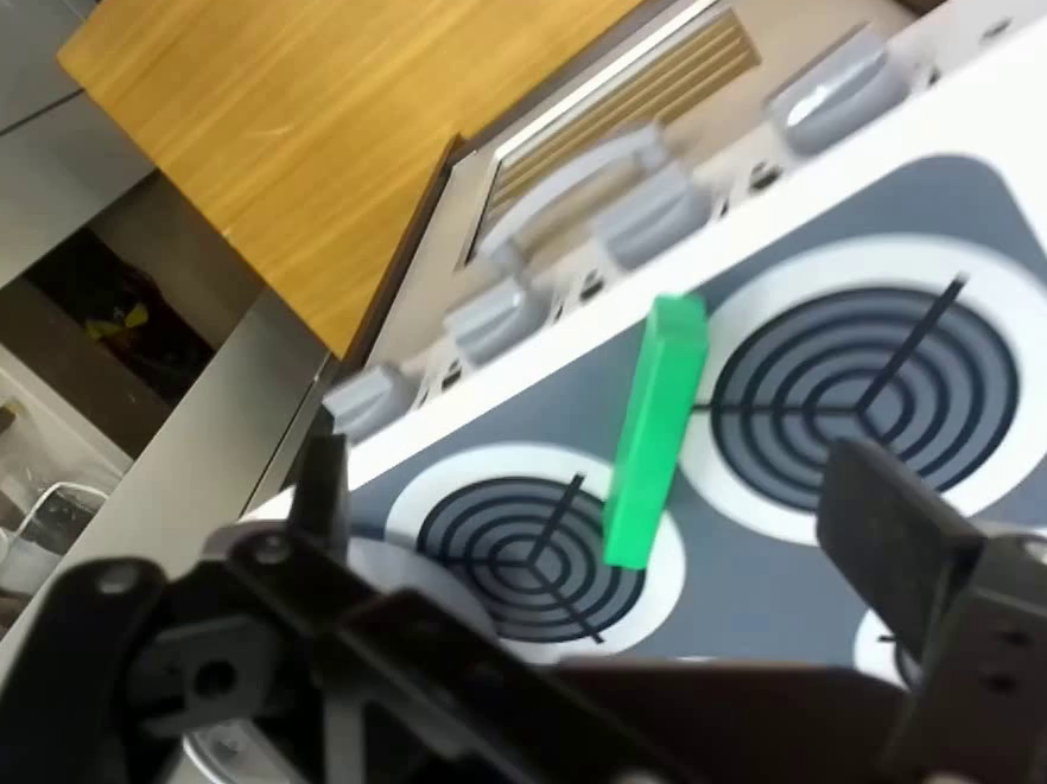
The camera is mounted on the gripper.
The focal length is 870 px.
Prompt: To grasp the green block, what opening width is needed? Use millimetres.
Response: 19

